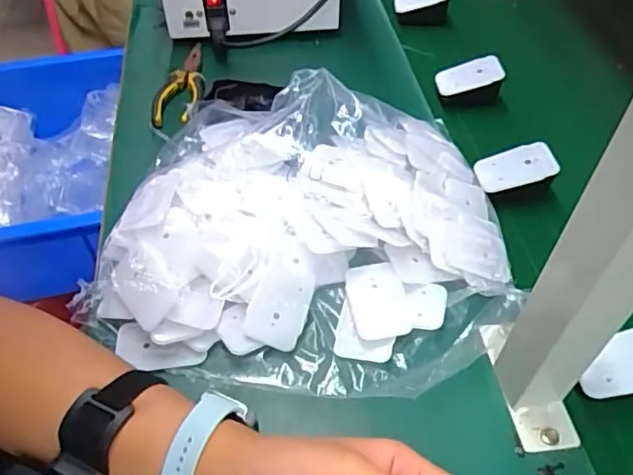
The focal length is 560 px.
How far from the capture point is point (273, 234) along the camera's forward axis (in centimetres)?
44.6

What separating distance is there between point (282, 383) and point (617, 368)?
236mm

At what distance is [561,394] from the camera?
0.394 metres

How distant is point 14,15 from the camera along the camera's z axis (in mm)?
2274

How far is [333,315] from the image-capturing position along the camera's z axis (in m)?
0.453

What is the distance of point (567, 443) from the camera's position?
386 mm

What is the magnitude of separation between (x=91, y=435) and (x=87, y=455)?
13 millimetres

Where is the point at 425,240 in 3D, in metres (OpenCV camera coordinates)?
(0.089, 0.003, 0.465)

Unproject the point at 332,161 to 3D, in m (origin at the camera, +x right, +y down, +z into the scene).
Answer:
(0.014, -0.065, 0.487)

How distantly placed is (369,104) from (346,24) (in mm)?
233

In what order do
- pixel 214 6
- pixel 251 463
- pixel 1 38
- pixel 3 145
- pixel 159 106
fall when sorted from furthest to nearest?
pixel 1 38 > pixel 3 145 > pixel 214 6 > pixel 159 106 > pixel 251 463

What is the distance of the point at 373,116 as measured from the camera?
53.7cm

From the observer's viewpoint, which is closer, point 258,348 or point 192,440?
point 192,440

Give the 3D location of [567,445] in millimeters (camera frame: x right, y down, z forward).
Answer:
(171, 141, 385)

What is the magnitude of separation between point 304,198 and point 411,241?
0.099 meters

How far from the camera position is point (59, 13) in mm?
1466

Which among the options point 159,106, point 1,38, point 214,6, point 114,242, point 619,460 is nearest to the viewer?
point 619,460

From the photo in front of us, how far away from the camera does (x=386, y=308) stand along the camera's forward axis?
44.0 centimetres

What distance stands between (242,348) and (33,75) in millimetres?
730

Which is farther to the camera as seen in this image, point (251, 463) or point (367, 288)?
point (367, 288)

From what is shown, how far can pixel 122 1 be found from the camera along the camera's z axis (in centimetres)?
134.8

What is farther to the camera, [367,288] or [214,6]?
[214,6]

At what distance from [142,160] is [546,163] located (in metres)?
0.396
